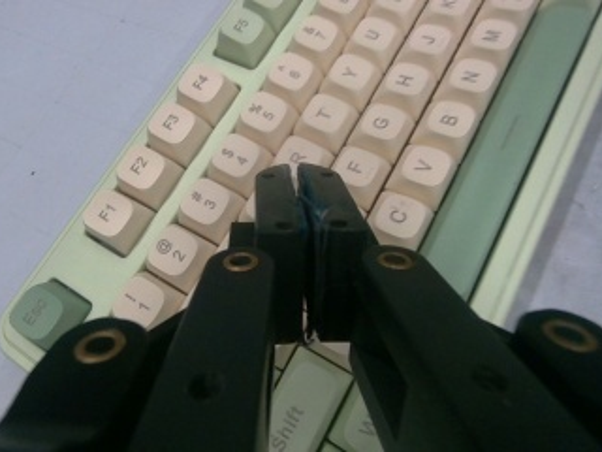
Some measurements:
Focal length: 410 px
| the spot at pixel (347, 334) camera distance | 89 mm |
| viewer distance to the spot at pixel (288, 370) | 115 mm |
| closer: the spot at pixel (266, 266) or the spot at pixel (31, 290) | The spot at pixel (266, 266) |
| the spot at pixel (595, 81) depth estimate | 144 mm |
| real distance the spot at pixel (31, 290) to the spot at pixel (595, 81) | 198 mm |
| the spot at pixel (461, 32) observed depth | 151 mm |
| the spot at pixel (123, 200) distance from lens | 132 mm |
